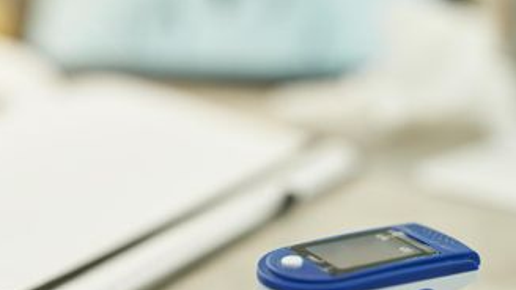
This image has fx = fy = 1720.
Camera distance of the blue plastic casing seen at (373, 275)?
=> 40.8cm
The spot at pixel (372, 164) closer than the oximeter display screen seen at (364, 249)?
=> no
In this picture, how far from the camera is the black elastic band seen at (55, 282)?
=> 46.3cm
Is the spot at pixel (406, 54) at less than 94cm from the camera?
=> yes
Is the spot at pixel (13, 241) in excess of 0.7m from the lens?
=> no
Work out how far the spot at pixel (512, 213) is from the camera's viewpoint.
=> 54.6cm
